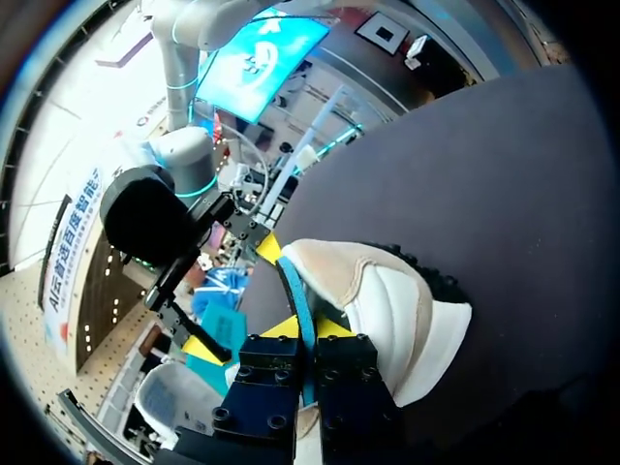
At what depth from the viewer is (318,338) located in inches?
3.34

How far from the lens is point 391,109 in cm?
149.4

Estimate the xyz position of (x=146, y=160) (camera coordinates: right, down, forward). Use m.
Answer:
(-0.198, -0.094, 0.180)

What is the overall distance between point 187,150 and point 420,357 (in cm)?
35.5

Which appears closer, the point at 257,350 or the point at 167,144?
the point at 257,350

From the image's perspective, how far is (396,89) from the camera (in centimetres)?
130.8

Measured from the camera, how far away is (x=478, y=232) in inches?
4.75

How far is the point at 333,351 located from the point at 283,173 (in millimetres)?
2313

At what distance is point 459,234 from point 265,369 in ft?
0.552

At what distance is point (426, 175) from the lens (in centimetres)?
20.5

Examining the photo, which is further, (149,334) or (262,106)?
(149,334)

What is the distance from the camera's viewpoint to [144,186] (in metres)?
0.113

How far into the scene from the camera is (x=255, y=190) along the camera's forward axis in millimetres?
3090

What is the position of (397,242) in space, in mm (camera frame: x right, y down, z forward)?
(96, 6, 207)

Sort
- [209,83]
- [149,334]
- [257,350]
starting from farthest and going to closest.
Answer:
[149,334], [209,83], [257,350]

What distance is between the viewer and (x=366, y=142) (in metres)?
0.428

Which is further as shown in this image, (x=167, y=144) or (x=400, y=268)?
(x=167, y=144)

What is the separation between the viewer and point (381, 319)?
8.4 cm

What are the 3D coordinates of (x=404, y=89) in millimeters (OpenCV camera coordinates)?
(849, -1308, 1317)

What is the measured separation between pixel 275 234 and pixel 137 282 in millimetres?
7557

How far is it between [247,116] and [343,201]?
1.206 meters

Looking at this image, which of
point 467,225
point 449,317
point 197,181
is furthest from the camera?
point 197,181

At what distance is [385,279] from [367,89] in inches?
74.62
